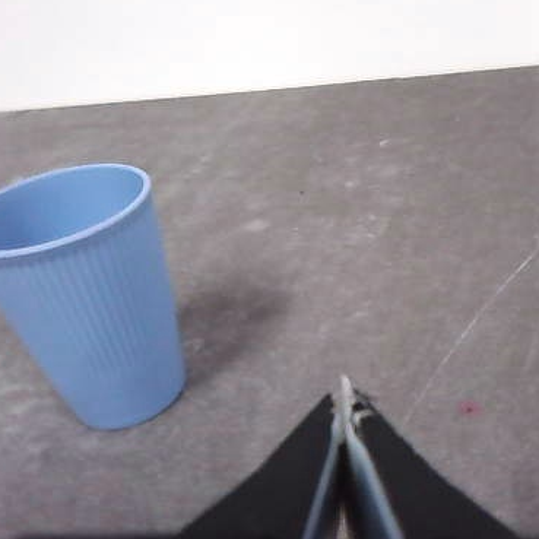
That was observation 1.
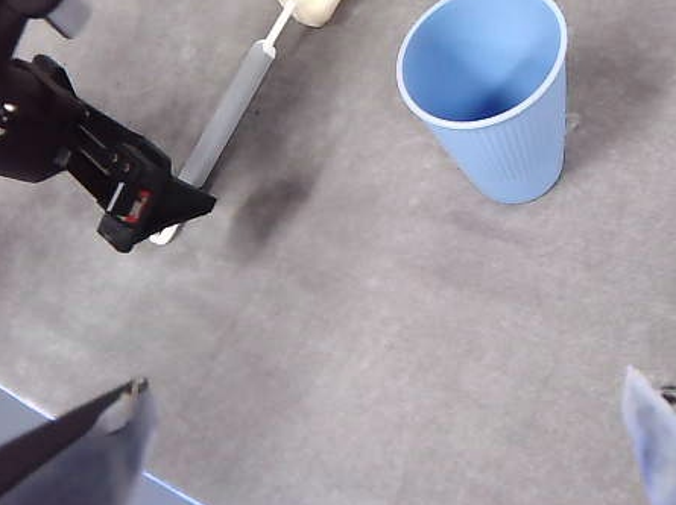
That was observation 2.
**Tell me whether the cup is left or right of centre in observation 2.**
right

